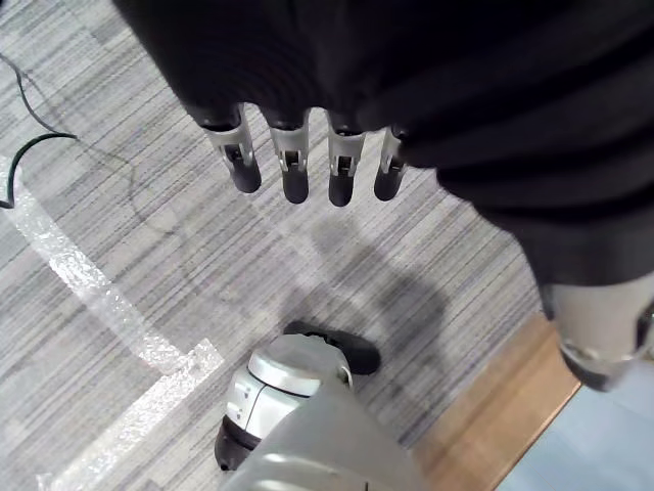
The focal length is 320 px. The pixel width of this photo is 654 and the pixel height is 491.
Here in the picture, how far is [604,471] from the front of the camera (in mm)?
335

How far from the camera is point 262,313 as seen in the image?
54.2 cm

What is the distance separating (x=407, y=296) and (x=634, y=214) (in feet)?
1.671

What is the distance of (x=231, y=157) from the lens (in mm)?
142

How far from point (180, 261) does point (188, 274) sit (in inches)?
1.04

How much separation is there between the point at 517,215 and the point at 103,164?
64.6cm

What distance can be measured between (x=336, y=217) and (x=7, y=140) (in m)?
0.556

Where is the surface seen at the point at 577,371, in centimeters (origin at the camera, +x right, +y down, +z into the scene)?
(5.7, 2.5, 7.4)

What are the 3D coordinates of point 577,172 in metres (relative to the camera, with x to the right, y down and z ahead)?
(0.038, -0.014, 0.049)

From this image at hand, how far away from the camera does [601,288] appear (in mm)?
59

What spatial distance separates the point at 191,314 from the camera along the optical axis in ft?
1.757

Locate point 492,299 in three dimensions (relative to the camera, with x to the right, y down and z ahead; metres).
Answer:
(0.274, 0.061, 0.551)

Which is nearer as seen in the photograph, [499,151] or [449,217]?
[499,151]

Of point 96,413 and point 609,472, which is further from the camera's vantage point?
point 96,413

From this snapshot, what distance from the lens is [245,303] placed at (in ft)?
1.774

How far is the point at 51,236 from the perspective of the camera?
0.525 meters

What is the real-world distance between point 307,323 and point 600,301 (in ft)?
1.659

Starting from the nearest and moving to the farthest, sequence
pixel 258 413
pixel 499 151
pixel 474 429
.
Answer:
pixel 499 151 < pixel 258 413 < pixel 474 429

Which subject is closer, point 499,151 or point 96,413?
point 499,151

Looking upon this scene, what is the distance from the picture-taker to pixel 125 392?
20.84 inches

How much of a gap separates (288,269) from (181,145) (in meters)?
0.275

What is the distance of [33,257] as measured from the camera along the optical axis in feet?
1.718

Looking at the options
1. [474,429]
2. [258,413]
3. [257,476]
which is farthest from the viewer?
[474,429]
